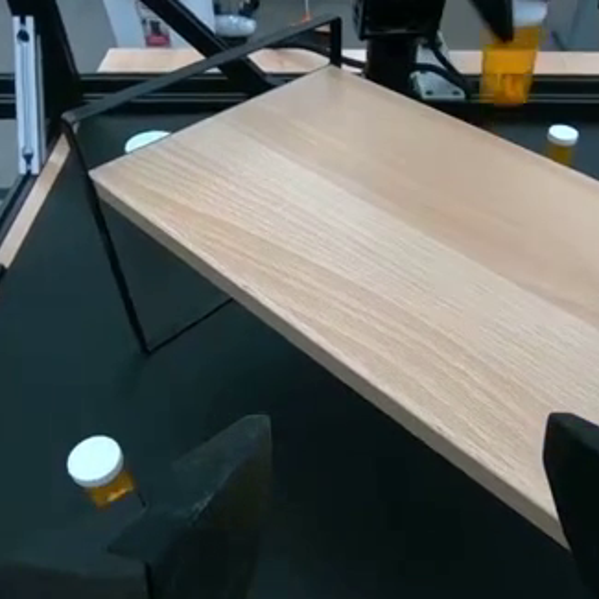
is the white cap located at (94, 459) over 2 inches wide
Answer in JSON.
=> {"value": false}
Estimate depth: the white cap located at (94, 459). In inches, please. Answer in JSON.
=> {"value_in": 11.9}
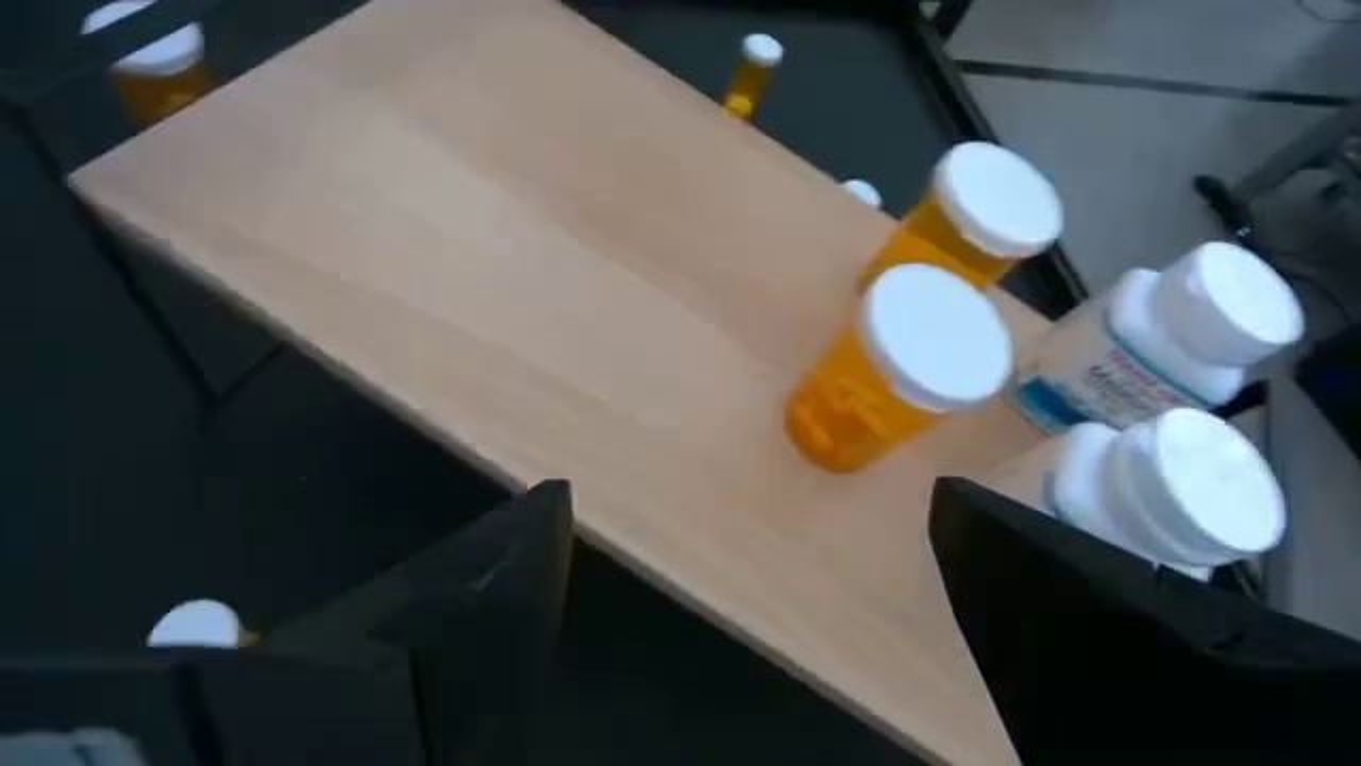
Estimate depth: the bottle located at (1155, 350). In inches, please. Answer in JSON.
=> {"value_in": 8.9}
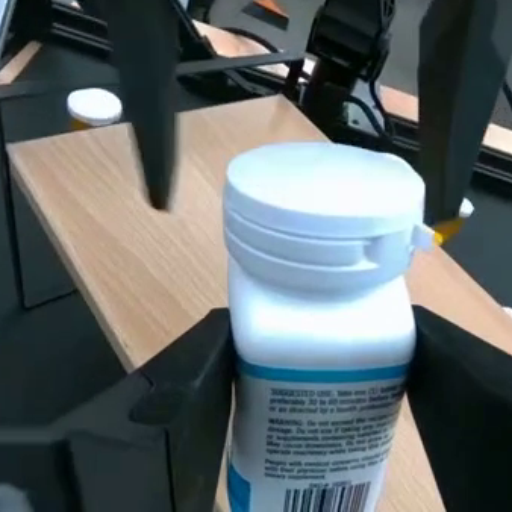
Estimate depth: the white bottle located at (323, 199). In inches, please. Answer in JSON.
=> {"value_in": 3.4}
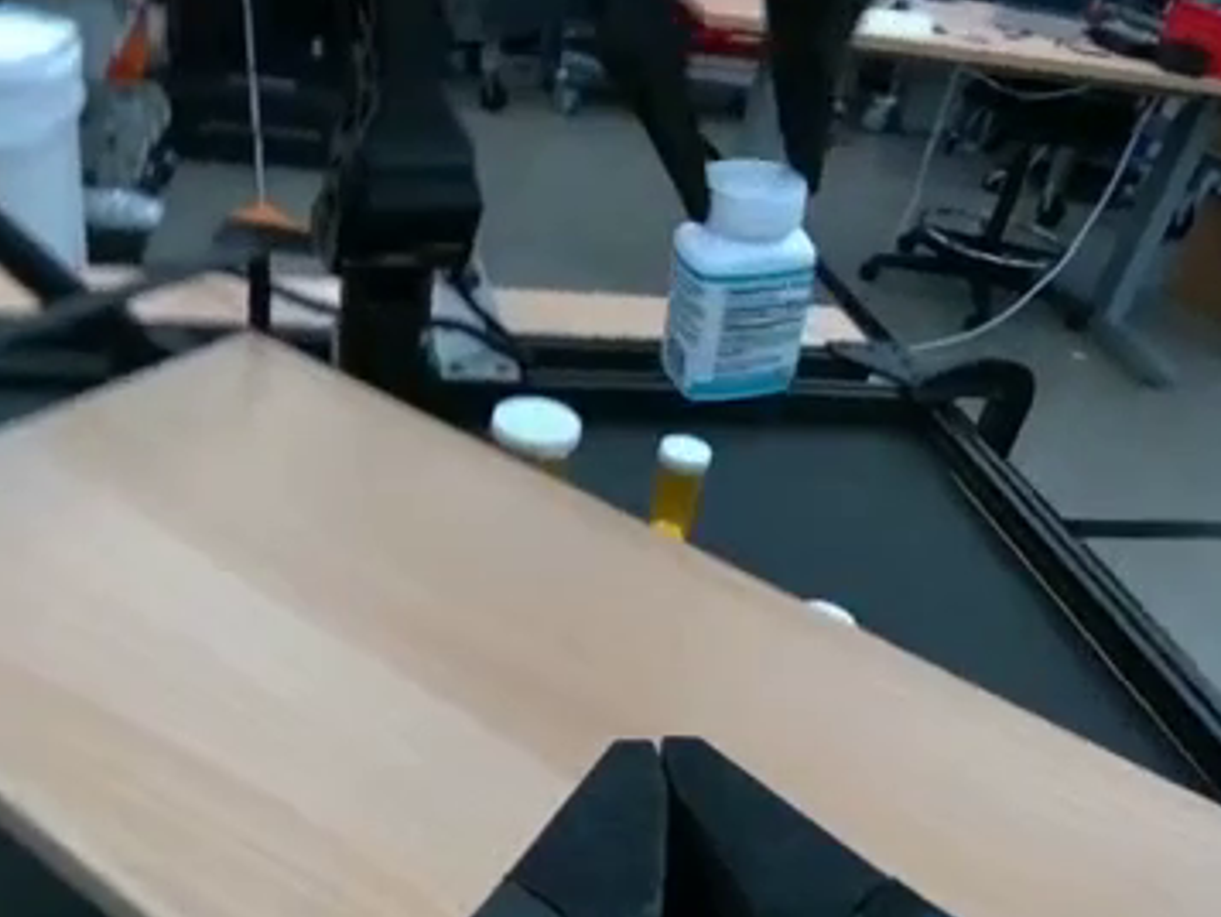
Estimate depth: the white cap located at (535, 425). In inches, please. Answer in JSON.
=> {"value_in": 21.9}
